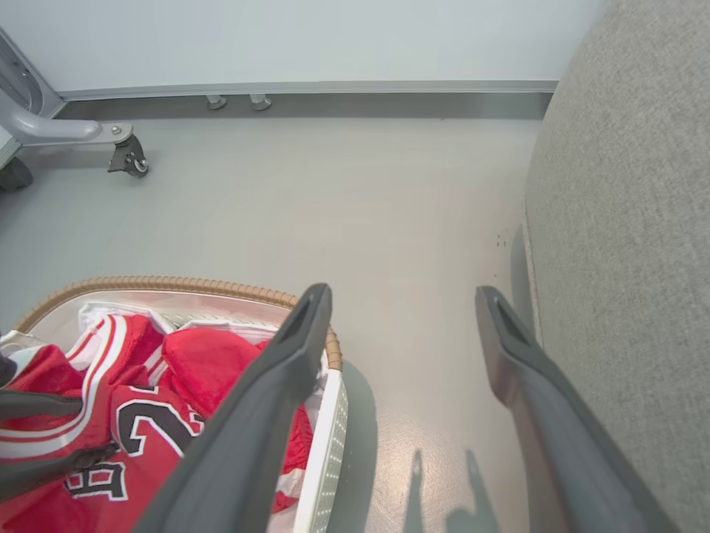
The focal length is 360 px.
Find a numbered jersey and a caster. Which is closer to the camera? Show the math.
Numbered jersey: pixel (138, 413), depth ≈ 26.0 cm
Caster: pixel (128, 160), depth ≈ 61.9 cm
Depths: 26.0 < 61.9
Closer: numbered jersey
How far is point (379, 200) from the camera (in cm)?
57.2
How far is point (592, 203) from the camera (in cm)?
20.9
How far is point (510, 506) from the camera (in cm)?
34.6
